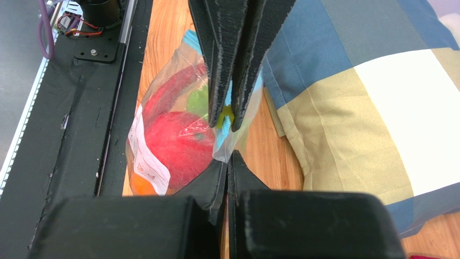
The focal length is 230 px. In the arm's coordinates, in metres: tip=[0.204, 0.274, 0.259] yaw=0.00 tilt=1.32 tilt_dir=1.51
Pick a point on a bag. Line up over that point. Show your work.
Bag: pixel (174, 144)
Going straight down, the gripper lands at: (226, 155)
Gap right in the picture ≈ -0.033 m
Gap up in the picture ≈ 0.009 m
Picture right, in the arm's axes = (cos(yaw), sin(yaw)) = (cos(0.00), sin(0.00)) = (1.000, 0.000)
Picture up, in the arm's axes = (-sin(yaw), cos(yaw)) = (0.000, 1.000)
Move = gap right * picture right + gap up * picture up = -0.033 * (1.000, 0.000) + 0.009 * (0.000, 1.000) = (-0.033, 0.009) m
New position = tip + move = (0.204, 0.274) + (-0.033, 0.009) = (0.171, 0.283) m
Length of the move = sqrt((-0.033)^2 + 0.009^2) = 0.034 m
Lined up to begin with (within 0.02 m)? 0.034 >= 0.02, so no
